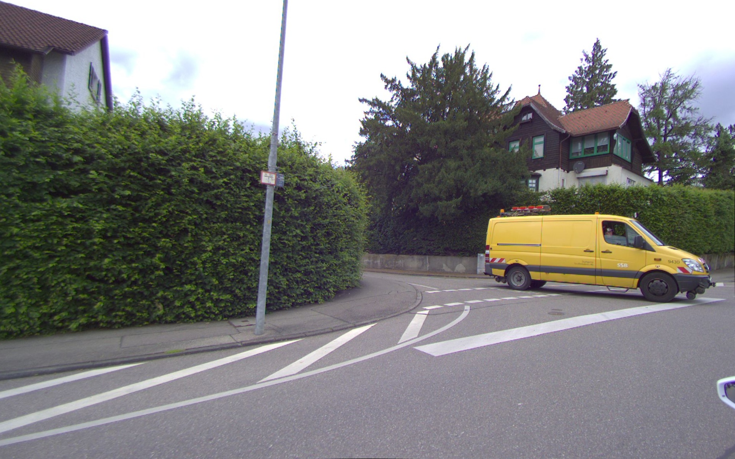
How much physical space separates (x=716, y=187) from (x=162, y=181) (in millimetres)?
31296

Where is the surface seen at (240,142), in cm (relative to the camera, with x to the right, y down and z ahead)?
(-284, -188, 824)

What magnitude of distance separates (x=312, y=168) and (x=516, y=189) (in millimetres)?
16606

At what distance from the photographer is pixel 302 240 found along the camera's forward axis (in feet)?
28.0

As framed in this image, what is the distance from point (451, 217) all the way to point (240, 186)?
1779 cm

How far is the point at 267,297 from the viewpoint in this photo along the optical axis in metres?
7.90

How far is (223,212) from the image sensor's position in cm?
740

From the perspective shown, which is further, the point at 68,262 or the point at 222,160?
the point at 222,160

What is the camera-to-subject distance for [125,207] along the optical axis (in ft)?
22.1

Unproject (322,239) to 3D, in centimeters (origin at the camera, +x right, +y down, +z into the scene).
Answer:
(-116, 16, 924)

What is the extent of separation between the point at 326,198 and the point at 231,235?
7.92 feet

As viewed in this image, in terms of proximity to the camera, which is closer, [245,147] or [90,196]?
[90,196]

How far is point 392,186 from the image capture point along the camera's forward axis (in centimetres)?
2421

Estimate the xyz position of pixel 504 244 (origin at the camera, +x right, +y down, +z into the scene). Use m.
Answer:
(4.48, 0.40, 12.57)

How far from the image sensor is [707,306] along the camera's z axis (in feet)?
28.8

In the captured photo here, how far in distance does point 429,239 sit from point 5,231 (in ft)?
69.7

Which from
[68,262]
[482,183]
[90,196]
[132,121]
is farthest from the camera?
[482,183]

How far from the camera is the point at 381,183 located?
24198mm

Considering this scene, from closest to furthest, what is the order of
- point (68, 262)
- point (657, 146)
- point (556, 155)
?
point (68, 262), point (556, 155), point (657, 146)

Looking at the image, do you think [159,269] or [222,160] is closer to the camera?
[159,269]

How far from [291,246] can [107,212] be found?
134 inches

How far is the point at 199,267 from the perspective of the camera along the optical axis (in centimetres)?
716

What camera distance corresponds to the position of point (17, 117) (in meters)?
6.50
